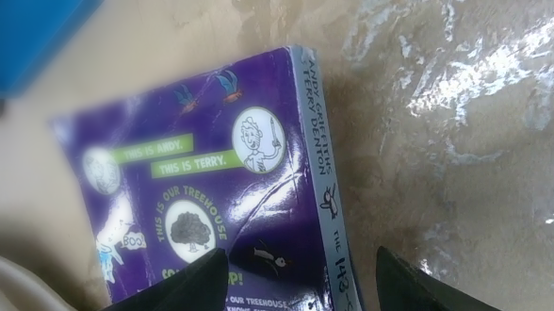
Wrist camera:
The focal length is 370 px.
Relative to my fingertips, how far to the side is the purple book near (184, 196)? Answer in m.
left 0.049 meters
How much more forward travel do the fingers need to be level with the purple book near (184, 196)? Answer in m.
0.022 meters
